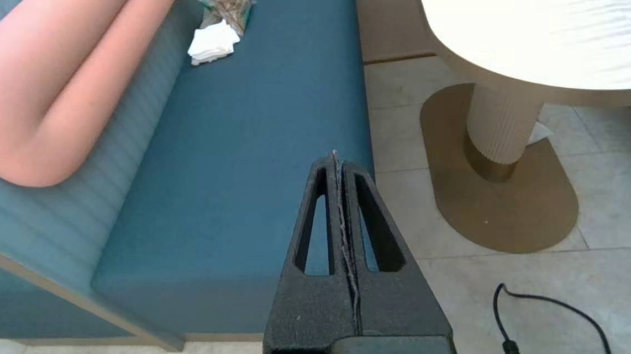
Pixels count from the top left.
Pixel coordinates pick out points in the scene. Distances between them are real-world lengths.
| point-to-point distance pixel (578, 280)–pixel (4, 280) | 128.4 centimeters |
| distance camera to pixel (279, 22) | 108.0 centimeters |
| nearer to lens (pixel (256, 274) / pixel (448, 43)) | Pixel (448, 43) |
| closest between pixel (201, 290) and pixel (573, 70) | Pixel (573, 70) |
| range to pixel (578, 280) | 93.7 centimeters |
